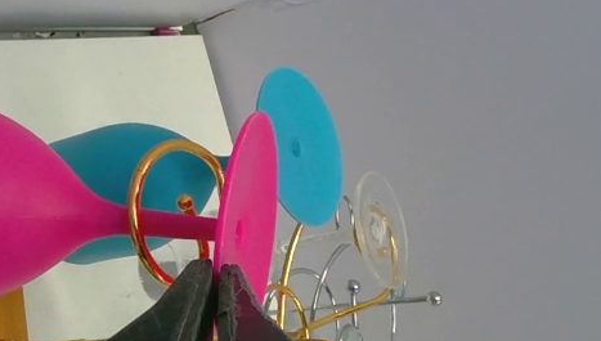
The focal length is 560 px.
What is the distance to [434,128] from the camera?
0.707 m

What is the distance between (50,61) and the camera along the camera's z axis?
0.568 m

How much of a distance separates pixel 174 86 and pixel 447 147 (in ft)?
1.170

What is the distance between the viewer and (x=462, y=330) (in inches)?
29.32

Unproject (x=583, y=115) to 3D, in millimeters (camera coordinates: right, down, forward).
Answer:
(299, -58, 635)

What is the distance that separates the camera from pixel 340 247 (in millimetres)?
790

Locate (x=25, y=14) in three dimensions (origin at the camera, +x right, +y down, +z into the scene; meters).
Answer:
(-0.271, -0.154, 0.528)

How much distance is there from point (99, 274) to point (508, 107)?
0.492 metres

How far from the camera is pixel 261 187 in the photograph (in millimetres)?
178

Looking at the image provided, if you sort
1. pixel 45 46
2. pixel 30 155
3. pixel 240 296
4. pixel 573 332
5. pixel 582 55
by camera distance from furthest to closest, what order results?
pixel 573 332 → pixel 582 55 → pixel 45 46 → pixel 30 155 → pixel 240 296

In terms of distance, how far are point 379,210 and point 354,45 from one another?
16.73 inches

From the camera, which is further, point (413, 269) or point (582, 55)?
point (413, 269)

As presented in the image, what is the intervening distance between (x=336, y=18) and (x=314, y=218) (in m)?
0.523

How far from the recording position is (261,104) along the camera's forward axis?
0.239 m

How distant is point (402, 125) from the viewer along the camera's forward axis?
724mm

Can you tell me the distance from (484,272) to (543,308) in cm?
7.7

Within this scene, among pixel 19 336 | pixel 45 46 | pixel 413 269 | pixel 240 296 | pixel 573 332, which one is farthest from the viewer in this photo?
pixel 413 269

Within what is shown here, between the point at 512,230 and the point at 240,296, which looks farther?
the point at 512,230

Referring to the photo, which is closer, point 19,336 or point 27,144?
point 27,144

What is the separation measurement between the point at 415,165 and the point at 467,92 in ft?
0.355

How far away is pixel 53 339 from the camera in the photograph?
498mm

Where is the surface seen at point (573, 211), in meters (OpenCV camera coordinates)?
(0.303, 0.047, 0.659)

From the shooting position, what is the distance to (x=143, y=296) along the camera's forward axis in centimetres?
61.4
